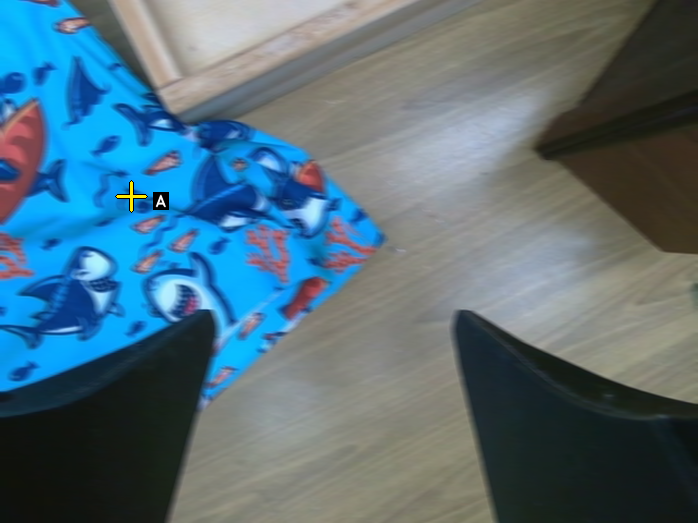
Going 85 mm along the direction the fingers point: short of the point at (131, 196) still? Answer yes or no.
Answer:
yes
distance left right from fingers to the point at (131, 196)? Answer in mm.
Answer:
I need to move sideways to line up with the point at (131, 196), and the move is 138 mm left.
